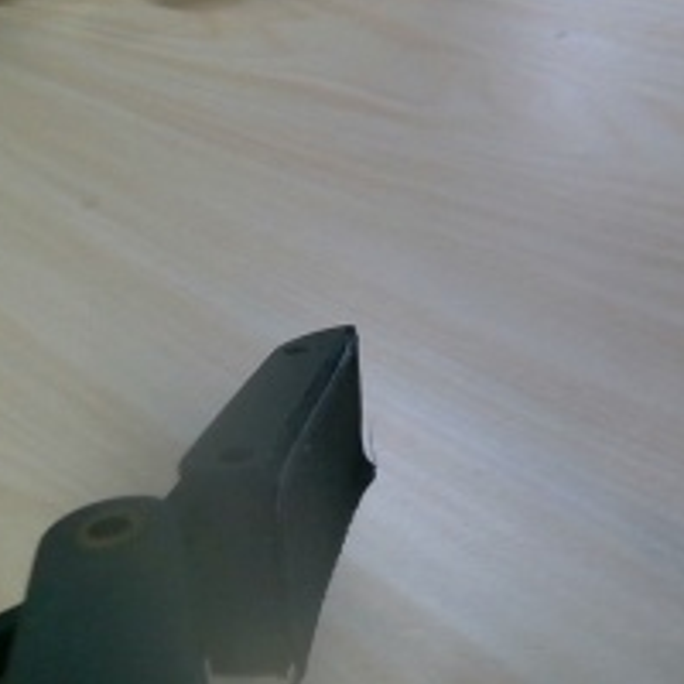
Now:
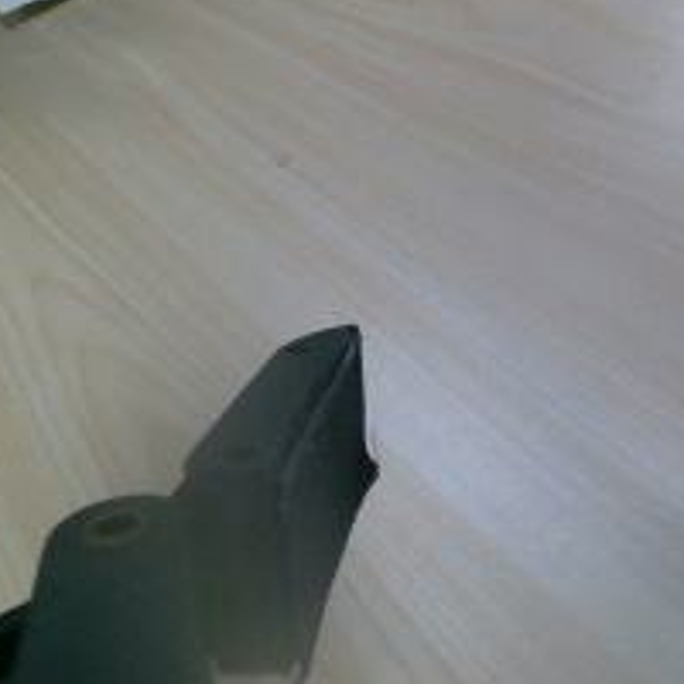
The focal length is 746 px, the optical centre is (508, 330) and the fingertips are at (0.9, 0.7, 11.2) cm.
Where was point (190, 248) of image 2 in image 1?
out of view
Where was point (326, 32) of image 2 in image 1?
[130, 73]
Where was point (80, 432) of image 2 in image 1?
out of view
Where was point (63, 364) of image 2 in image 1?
out of view
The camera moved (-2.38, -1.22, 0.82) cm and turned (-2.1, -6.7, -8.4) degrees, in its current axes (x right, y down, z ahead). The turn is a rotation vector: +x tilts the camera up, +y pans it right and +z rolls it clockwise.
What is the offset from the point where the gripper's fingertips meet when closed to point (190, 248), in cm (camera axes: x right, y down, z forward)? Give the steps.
In image 1: out of view, so can't triangulate
Estimated depth ≈ 21.9 cm
Right of the camera = (x - centre x) · depth / focal length = (190 - 508) · 21.9 / 746 = -9.3 cm
Down from the camera = (y - centre y) · depth / focal length = (248 - 330) · 21.9 / 746 = -2.4 cm
From the fingertips = (right, down, depth) - fingertips = (-9.3, -2.4, 21.9) - (0.9, 0.7, 11.2) = (-10.2, -3.1, 10.7) cm
Between the fingers? no
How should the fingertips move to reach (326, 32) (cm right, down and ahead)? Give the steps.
In image 1: (130, 73)
Lens distortion: small
Without the rotation = (130, 73) rotated by (2.1, 6.7, 8.4) degrees = (270, 10)
Parallax in x = 270 - 326 = -56 px
Pixels from centre = 270 - 508 = -238 px
Depth = (focal length · move right - pixels from centre · move ahead) / parallax = (746 · (-2.38) - (-238) · 0.82) / (-56) = (-1775.48 - (-195.16)) / (-56) = -1580.32 / (-56) = 28.2 cm
Right of the camera = (x - centre x) · depth / focal length = (326 - 508) · 28.2 / 746 = -6.9 cm
Down from the camera = (y - centre y) · depth / focal length = (32 - 330) · 28.2 / 746 = -11.3 cm
From the fingertips = (right, down, depth) - fingertips = (-6.9, -11.3, 28.2) - (0.9, 0.7, 11.2) = (-7.8, -12.0, 17.0) cm
Between the fingers? no
